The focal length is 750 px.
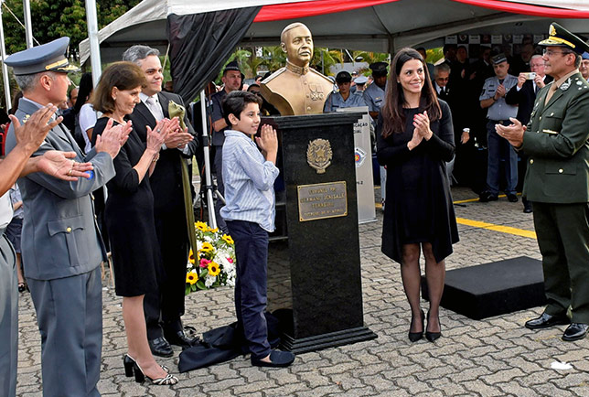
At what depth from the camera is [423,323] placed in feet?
16.8

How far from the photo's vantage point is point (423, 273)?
23.7 ft

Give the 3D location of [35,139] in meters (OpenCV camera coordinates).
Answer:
(-1.01, -0.23, 2.97)

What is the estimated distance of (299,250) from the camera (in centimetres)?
497

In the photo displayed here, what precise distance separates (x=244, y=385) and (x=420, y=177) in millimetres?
1755

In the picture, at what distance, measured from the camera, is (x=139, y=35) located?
1120 cm

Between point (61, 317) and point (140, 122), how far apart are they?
4.79 ft

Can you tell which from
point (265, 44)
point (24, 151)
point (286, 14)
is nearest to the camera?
point (24, 151)

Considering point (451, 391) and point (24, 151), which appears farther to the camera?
point (451, 391)

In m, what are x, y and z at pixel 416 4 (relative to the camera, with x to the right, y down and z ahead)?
(1.92, -3.04, 11.78)

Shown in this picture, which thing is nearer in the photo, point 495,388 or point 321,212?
point 495,388

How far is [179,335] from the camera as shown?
17.3ft

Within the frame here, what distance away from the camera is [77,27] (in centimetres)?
3451

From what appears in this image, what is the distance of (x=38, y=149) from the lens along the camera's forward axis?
3.52 meters

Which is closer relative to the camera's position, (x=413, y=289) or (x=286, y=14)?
(x=413, y=289)

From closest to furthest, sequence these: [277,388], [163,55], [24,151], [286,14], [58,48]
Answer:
1. [24,151]
2. [58,48]
3. [277,388]
4. [286,14]
5. [163,55]

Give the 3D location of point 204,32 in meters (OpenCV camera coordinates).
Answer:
(-0.88, -1.63, 7.44)

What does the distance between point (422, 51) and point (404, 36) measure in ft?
7.32

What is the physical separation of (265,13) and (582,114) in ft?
13.2

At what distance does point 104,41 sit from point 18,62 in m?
7.93

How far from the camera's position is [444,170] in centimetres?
498

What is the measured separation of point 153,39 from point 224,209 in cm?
763

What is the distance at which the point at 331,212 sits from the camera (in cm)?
502
